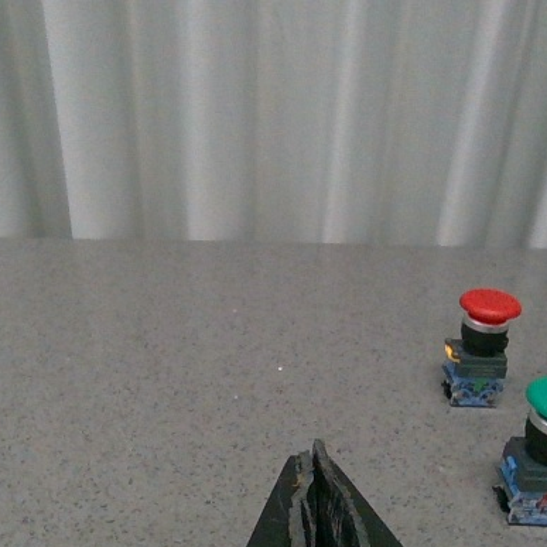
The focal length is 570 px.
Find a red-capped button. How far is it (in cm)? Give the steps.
Position in the image: (492, 307)
Edge pixels: (461, 306), (520, 306)
Apparent size = 520 - 461 = 59 px
Real size ≈ 3.7 cm
Distance = focal length * real size / apparent size = 570 * 3.7 / 59 = 35.7 cm
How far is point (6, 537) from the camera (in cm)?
28.5
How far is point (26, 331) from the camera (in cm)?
47.6
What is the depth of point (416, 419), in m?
0.379
